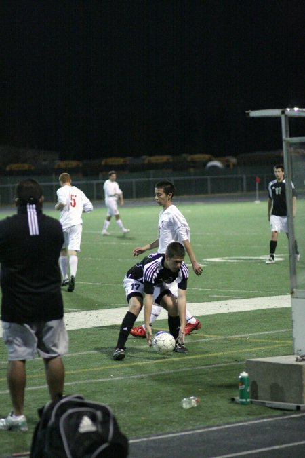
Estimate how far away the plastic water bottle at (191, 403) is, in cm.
1510.9
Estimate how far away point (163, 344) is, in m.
20.047
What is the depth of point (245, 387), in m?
15.195
